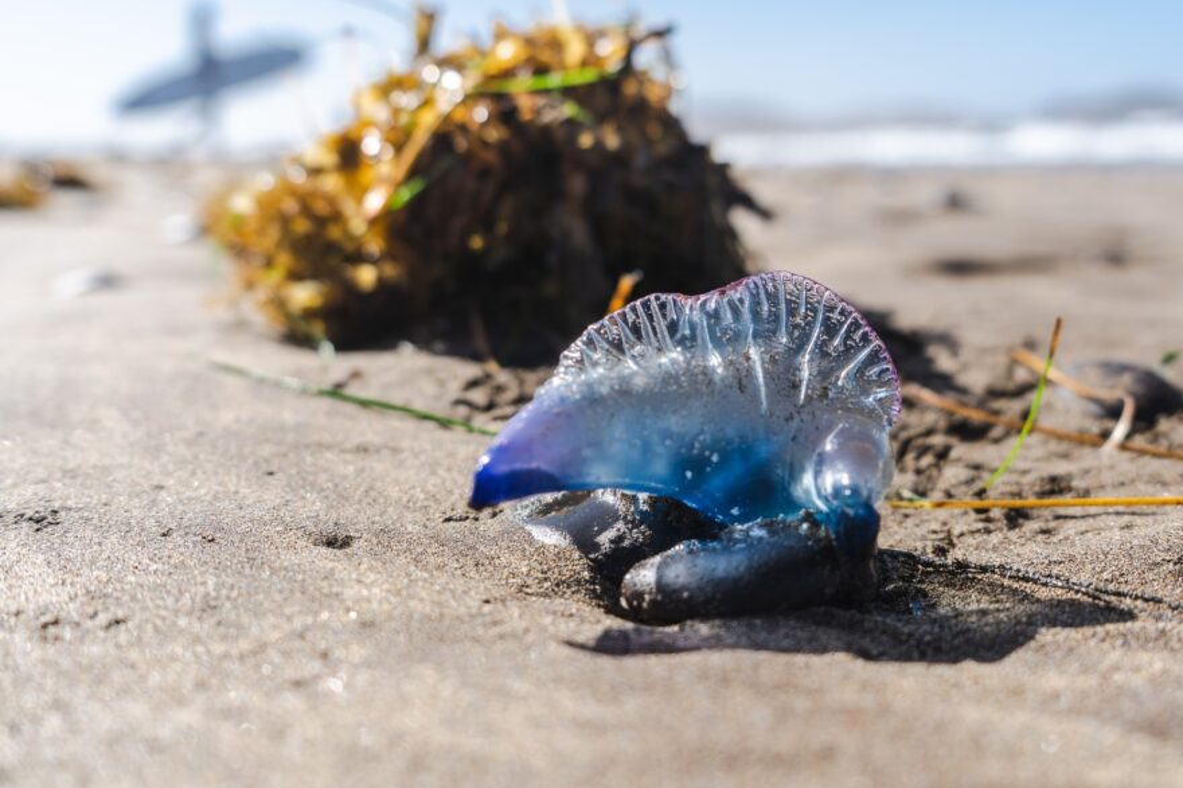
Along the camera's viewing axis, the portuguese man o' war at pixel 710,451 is 45.3 centimeters out.
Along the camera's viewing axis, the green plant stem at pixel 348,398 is 58.8 centimeters out.
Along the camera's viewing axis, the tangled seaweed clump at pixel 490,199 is 70.1 centimeters out.
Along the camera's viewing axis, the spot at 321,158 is 74.4 centimeters out.
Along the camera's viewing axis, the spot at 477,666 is 39.8 centimeters out.
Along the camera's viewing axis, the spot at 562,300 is 69.5 centimeters out.
